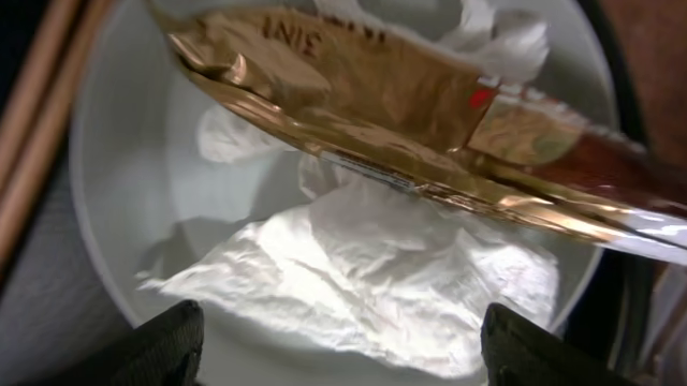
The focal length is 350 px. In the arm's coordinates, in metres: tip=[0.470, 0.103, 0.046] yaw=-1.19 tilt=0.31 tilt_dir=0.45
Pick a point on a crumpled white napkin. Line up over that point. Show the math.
Crumpled white napkin: at (375, 267)
Where the gripper would land: (342, 278)
Gap right in the image ≈ 0.012 m
Gap up in the image ≈ 0.006 m
Image right, in the arm's axes = (cos(yaw), sin(yaw)) = (cos(-1.19), sin(-1.19)) = (0.372, -0.928)
Image up, in the arm's axes = (-sin(yaw), cos(yaw)) = (0.928, 0.372)
Move = gap right × image right + gap up × image up = 0.012 × (0.372, -0.928) + 0.006 × (0.928, 0.372) = (0.010, -0.009) m
New position = tip + move = (0.470, 0.103) + (0.010, -0.009) = (0.480, 0.094) m
Distance to move = √(0.010² + (-0.009)²) = 0.013 m
Lined up already (within 0.02 m)? 0.013 < 0.02, so yes
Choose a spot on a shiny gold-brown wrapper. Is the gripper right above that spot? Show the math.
Shiny gold-brown wrapper: at (354, 97)
Where the gripper would land: (342, 278)
Gap right in the image ≈ 0.003 m
Gap up in the image ≈ 0.062 m
Image right, in the arm's axes = (cos(yaw), sin(yaw)) = (cos(-1.19), sin(-1.19)) = (0.372, -0.928)
Image up, in the arm's axes = (-sin(yaw), cos(yaw)) = (0.928, 0.372)
Move = gap right × image right + gap up × image up = 0.003 × (0.372, -0.928) + 0.062 × (0.928, 0.372) = (0.059, 0.020) m
New position = tip + move = (0.470, 0.103) + (0.059, 0.020) = (0.529, 0.123) m
Distance to move = √(0.059² + 0.020²) = 0.062 m
Lined up (within 0.02 m)? 0.062 ≥ 0.02, so no
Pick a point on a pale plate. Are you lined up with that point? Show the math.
Pale plate: at (118, 214)
Where the gripper would land: (342, 278)
Gap right in the image ≈ -0.086 m
Gap up in the image ≈ 0.020 m
Image right, in the arm's axes = (cos(yaw), sin(yaw)) = (cos(-1.19), sin(-1.19)) = (0.372, -0.928)
Image up, in the arm's axes = (-sin(yaw), cos(yaw)) = (0.928, 0.372)
Move = gap right × image right + gap up × image up = -0.086 × (0.372, -0.928) + 0.020 × (0.928, 0.372) = (-0.013, 0.087) m
New position = tip + move = (0.470, 0.103) + (-0.013, 0.087) = (0.457, 0.190) m
Distance to move = √((-0.013)² + 0.087²) = 0.088 m
Lined up (within 0.02 m)? 0.088 ≥ 0.02, so no
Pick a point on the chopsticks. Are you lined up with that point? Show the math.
Chopsticks: at (31, 118)
Where the gripper would land: (342, 278)
Gap right in the image ≈ -0.126 m
Gap up in the image ≈ 0.058 m
Image right, in the arm's axes = (cos(yaw), sin(yaw)) = (cos(-1.19), sin(-1.19)) = (0.372, -0.928)
Image up, in the arm's axes = (-sin(yaw), cos(yaw)) = (0.928, 0.372)
Move = gap right × image right + gap up × image up = -0.126 × (0.372, -0.928) + 0.058 × (0.928, 0.372) = (0.007, 0.139) m
New position = tip + move = (0.470, 0.103) + (0.007, 0.139) = (0.477, 0.242) m
Distance to move = √(0.007² + 0.139²) = 0.139 m
Lined up (within 0.02 m)? 0.139 ≥ 0.02, so no
